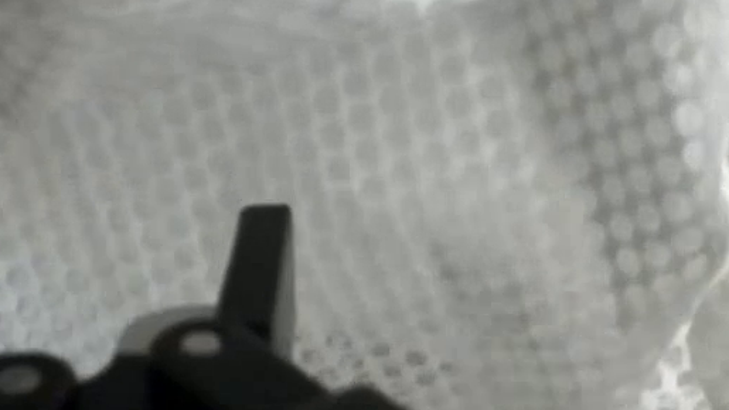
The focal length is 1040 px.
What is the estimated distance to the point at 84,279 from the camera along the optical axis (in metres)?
0.207

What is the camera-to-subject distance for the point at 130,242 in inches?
8.05

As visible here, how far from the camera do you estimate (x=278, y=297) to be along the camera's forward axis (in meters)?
0.135

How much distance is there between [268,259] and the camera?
0.463ft

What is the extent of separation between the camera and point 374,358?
217 mm

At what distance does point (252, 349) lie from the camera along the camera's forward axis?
0.386 feet

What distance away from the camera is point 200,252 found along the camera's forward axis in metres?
0.204
